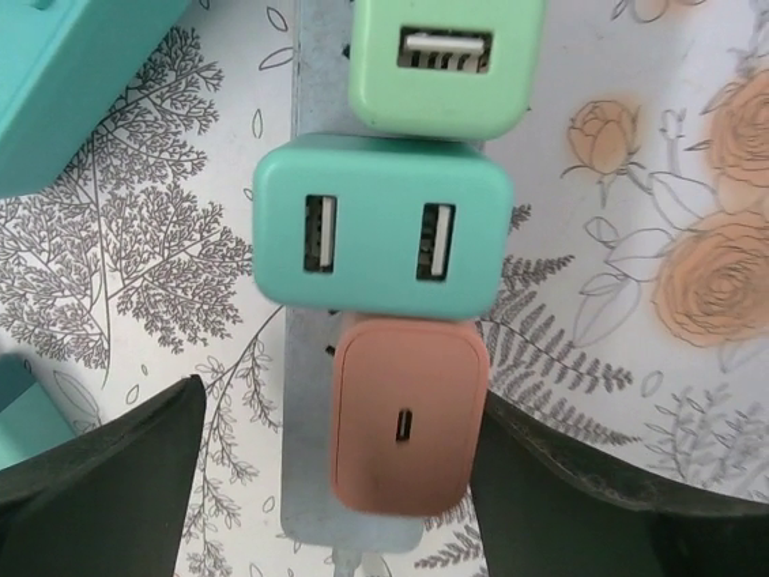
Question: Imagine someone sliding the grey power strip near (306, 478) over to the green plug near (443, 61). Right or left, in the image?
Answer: right

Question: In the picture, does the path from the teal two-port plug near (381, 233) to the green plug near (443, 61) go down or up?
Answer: up

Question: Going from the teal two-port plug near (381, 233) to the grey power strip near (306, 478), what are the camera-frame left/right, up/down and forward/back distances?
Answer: left: 1.6 centimeters, down: 5.9 centimeters, forward: 7.4 centimeters

